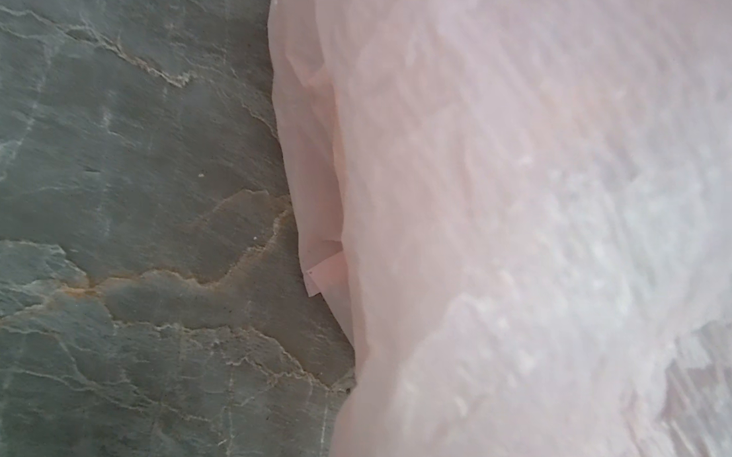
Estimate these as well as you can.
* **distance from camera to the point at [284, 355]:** 14.3 centimeters
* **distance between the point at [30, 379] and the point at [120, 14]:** 10.3 centimeters
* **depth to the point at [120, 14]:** 13.6 centimeters
